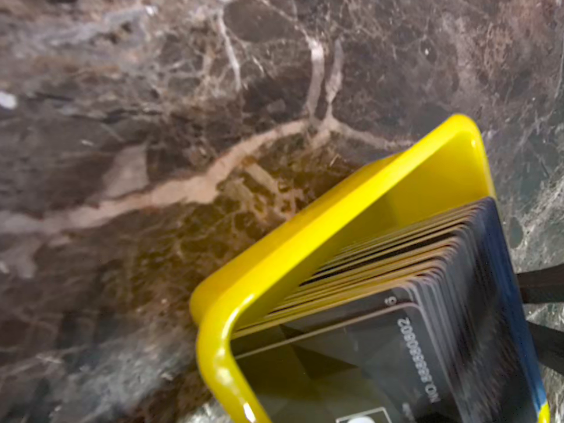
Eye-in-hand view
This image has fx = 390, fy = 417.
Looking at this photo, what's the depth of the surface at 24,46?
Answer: 3.7 in.
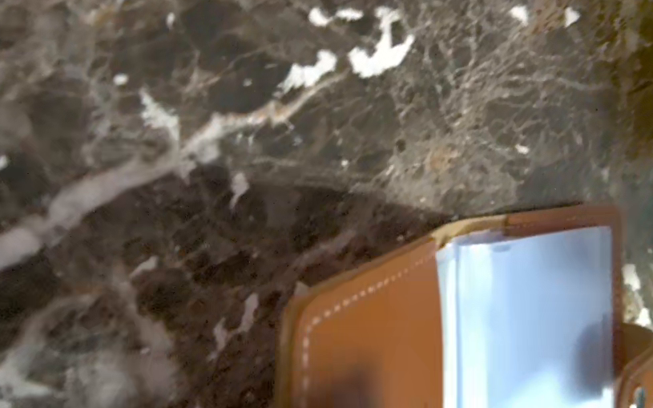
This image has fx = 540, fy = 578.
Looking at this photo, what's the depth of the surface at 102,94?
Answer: 4.1 in.
